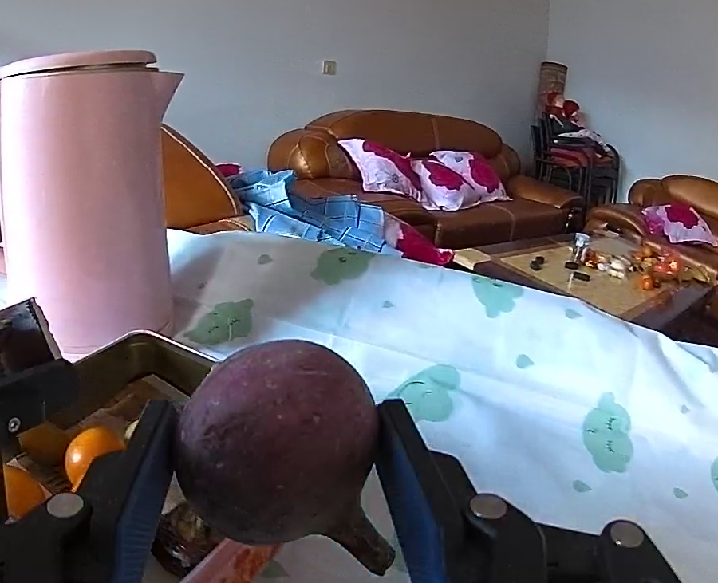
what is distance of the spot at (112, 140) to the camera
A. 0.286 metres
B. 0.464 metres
A

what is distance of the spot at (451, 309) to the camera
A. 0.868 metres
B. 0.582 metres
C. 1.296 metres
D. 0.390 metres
D

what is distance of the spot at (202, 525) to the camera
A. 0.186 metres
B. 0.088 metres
A

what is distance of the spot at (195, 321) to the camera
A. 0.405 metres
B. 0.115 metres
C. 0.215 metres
A

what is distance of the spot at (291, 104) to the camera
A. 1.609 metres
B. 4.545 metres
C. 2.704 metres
C

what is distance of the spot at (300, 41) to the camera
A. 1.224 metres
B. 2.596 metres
B

